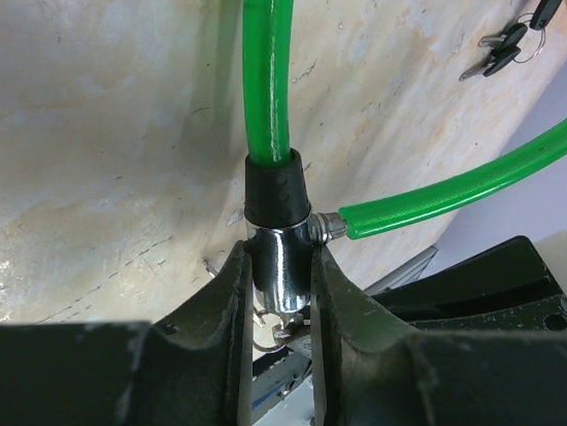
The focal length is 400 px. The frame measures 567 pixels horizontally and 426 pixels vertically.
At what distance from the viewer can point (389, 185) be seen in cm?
30.2

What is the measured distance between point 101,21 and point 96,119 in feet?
0.076

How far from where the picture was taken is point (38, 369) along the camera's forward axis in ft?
0.110

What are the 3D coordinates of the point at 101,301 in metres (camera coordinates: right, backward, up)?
(-0.063, -0.140, -0.031)

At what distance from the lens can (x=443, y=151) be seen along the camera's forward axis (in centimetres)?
36.0

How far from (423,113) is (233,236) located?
0.160 meters

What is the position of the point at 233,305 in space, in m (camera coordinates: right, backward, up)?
(-0.011, -0.092, -0.021)

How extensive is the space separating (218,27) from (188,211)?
0.065m

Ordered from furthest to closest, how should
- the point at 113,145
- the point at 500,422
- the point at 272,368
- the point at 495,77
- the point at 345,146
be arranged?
the point at 272,368 > the point at 495,77 > the point at 345,146 > the point at 113,145 > the point at 500,422

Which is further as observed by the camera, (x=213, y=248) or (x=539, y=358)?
(x=213, y=248)

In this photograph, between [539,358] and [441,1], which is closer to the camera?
[539,358]

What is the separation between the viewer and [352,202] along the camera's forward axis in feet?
0.875

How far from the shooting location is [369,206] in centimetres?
14.5

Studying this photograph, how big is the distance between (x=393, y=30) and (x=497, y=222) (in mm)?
625

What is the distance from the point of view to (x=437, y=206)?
0.151 metres

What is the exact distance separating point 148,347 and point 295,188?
3.32 inches

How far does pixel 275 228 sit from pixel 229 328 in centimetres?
4.4

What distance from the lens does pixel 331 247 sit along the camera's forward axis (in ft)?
0.967

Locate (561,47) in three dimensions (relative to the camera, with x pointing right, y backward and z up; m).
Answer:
(0.338, -0.479, 0.201)

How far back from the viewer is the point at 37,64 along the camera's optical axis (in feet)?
0.260

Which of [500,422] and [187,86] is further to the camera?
[187,86]

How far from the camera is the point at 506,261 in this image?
0.623ft

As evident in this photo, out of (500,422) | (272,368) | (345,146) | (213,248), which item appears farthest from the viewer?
(272,368)
